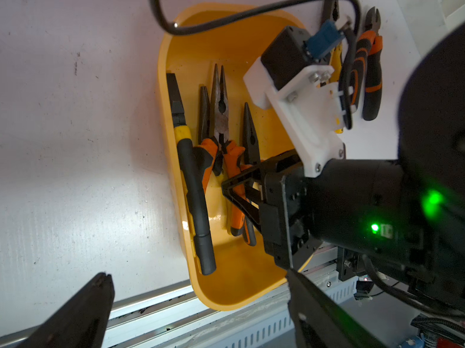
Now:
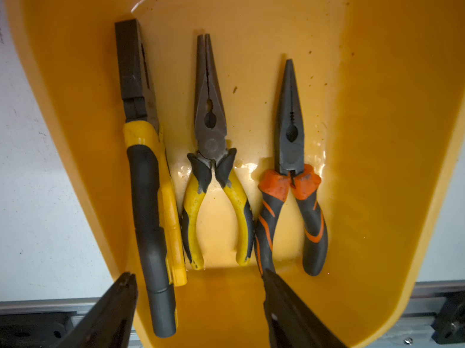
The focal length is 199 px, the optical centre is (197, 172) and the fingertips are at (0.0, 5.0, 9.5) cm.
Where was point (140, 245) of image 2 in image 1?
[189, 202]
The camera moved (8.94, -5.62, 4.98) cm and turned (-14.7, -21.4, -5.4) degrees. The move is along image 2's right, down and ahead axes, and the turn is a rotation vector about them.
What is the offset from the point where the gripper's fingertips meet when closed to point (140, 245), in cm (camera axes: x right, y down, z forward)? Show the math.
Same point in image 1: (189, 202)
Lens distortion: small
With the camera's turn undone = (189, 202) rotated by (14.7, 21.4, 5.4) degrees = (266, 153)
Disparity in x = 266 − 140 = 126 px
Pixels from centre = 266 − 197 = 69 px
Depth = (focal length × move right − pixels from centre × move ahead) ÷ disparity = (199 × 8.94 − 69 × 4.98) ÷ 126 = (1779.06 − 343.62) ÷ 126 = 1435.44 ÷ 126 = 11.4 cm
Right of the camera ≈ -3.3 cm
Down from the camera ≈ 3.9 cm
Offset = (right, down, depth) − fingertips = (-3.3, 3.9, 11.4) − (0.0, 5.0, 9.5) = (-3.3, -1.1, 1.9) cm
Would closing now pinch that exact spot? no
